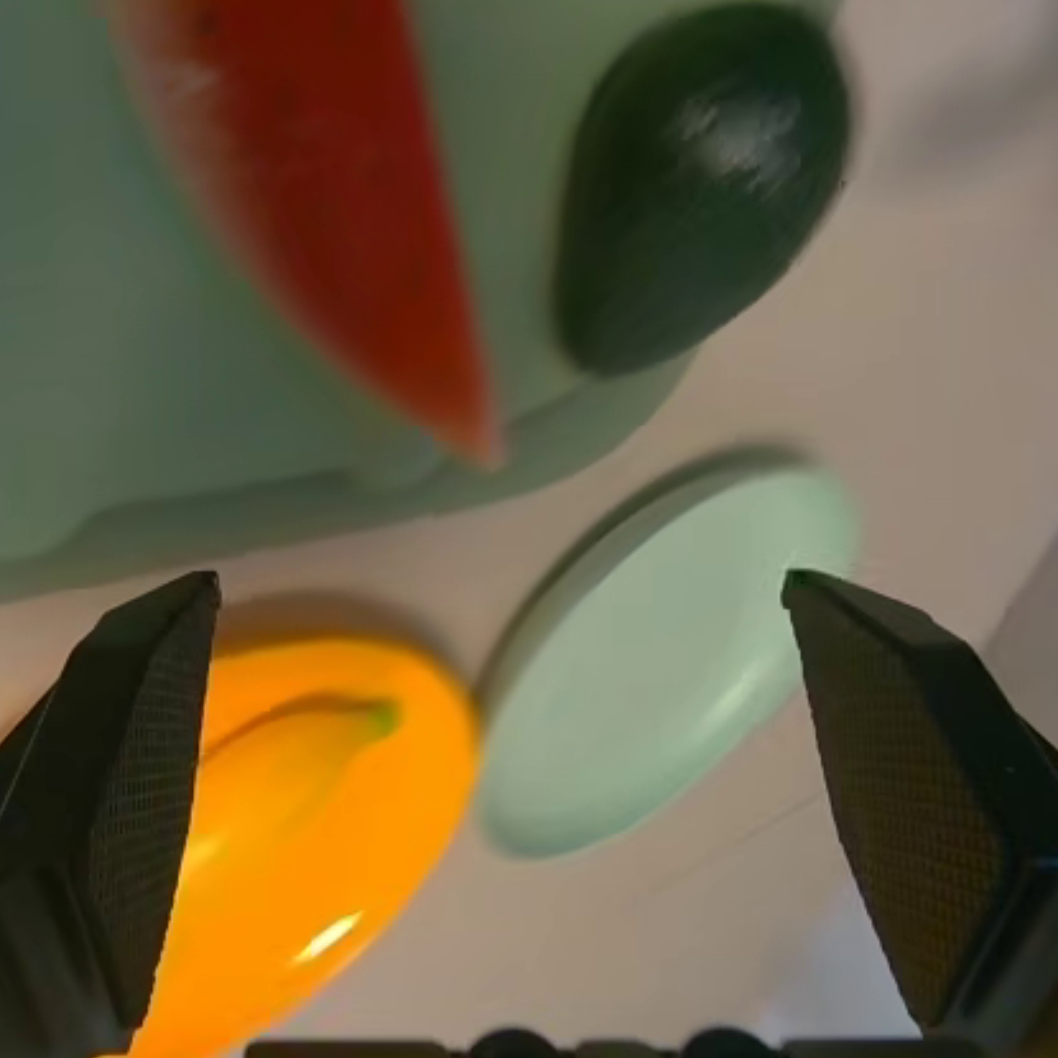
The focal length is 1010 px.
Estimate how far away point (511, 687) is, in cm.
34.1
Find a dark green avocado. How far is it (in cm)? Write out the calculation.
Location: (715, 138)
Endpoints: (679, 353), (734, 3)
Apparent size = √((734 − 679)² + (353 − 3)²) = 354 px
Actual size ≈ 7.9 cm
Distance = focal length × actual size ÷ apparent size = 1010 × 7.9 ÷ 354 = 22.5 cm
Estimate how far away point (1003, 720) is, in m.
0.09
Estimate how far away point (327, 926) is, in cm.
35.7
